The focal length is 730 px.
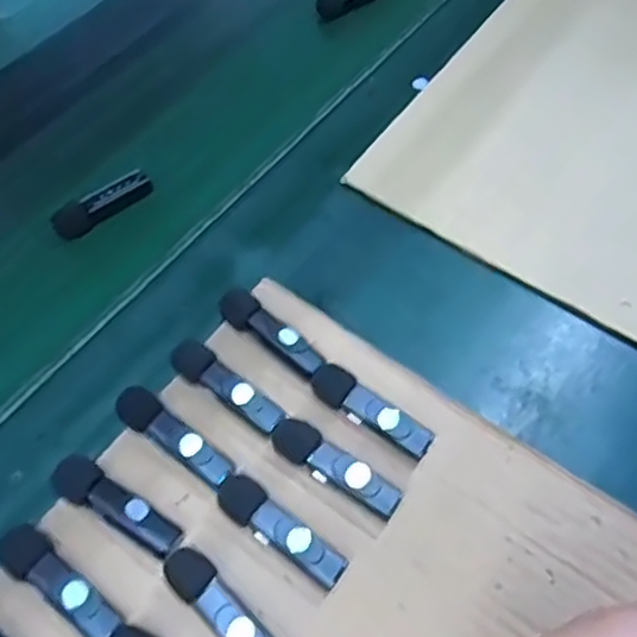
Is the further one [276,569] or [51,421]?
[51,421]

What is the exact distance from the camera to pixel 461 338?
419 millimetres

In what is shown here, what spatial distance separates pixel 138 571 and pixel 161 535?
0.021 m

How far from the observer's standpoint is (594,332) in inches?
16.44

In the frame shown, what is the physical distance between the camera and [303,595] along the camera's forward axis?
328 millimetres

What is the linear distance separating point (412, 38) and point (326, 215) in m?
0.207

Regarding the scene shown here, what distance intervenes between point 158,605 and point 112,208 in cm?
25.1

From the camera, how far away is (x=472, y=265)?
0.443 meters

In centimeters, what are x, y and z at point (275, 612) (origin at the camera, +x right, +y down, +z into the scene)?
(-1.9, 12.6, 32.5)

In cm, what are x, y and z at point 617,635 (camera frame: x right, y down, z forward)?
(7.7, 8.2, 19.6)

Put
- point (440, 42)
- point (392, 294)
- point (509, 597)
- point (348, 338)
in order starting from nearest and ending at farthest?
point (509, 597) → point (348, 338) → point (392, 294) → point (440, 42)

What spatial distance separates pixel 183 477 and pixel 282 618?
0.078 m

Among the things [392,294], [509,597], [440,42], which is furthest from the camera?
[440,42]

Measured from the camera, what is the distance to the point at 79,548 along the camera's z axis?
335 mm

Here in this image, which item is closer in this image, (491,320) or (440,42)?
(491,320)

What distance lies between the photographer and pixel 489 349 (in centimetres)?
41.4

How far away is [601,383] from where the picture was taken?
40.5 cm

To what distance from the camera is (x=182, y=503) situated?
1.136ft

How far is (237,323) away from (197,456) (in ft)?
0.241

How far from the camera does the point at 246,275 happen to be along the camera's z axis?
438 millimetres

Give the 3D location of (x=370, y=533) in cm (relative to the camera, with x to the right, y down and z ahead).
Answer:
(2.4, 9.7, 34.2)

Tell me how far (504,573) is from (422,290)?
16.4cm

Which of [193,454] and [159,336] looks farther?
[159,336]
